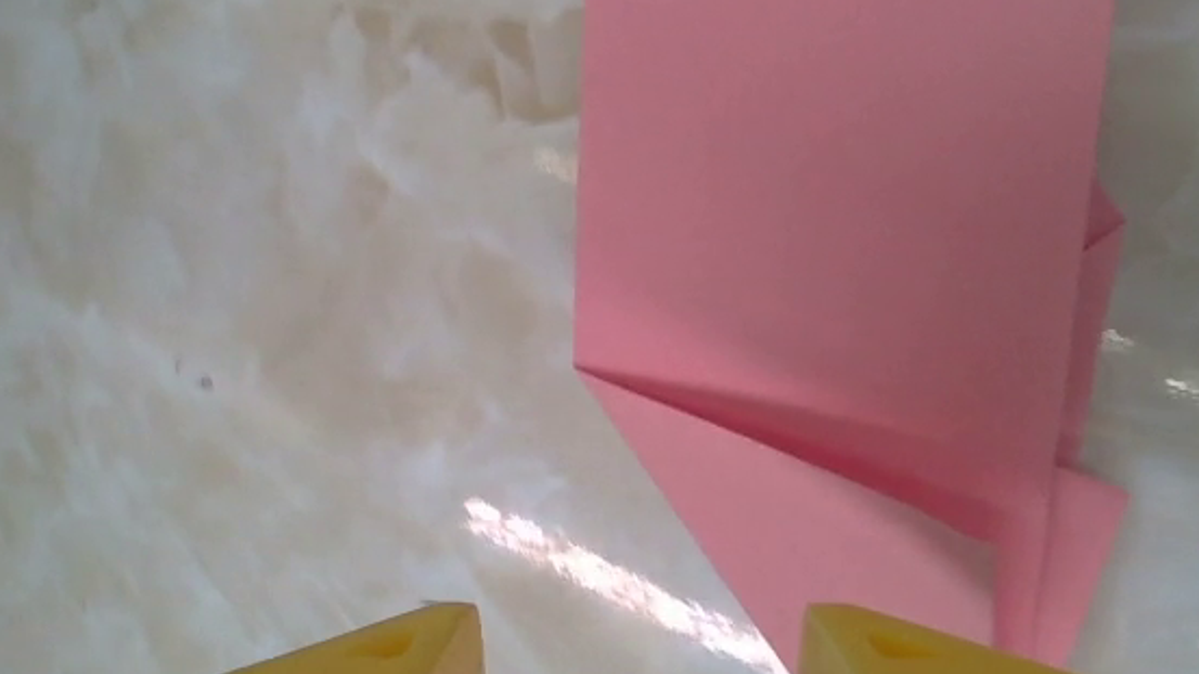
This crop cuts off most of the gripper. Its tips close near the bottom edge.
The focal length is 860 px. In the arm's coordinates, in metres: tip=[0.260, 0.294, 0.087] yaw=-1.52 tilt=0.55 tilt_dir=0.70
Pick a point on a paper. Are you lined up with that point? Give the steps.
Paper: pixel (846, 258)
Spot straight below the gripper: (777, 497)
Offset right in the picture ≈ 0.013 m
Offset up in the picture ≈ 0.045 m
Picture right, in the arm's axes = (cos(yaw), sin(yaw)) = (cos(-1.52), sin(-1.52)) = (0.051, -0.999)
Picture up, in the arm's axes = (-sin(yaw), cos(yaw)) = (0.999, 0.051)
Move = offset right × picture right + offset up × picture up = 0.013 × (0.051, -0.999) + 0.045 × (0.999, 0.051) = (0.046, -0.011) m
Target = tip + move = (0.260, 0.294) + (0.046, -0.011) = (0.306, 0.283) m
Length of the move = √(0.046² + (-0.011)²) = 0.047 m
Lined up (within 0.02 m)? 0.047 ≥ 0.02, so no
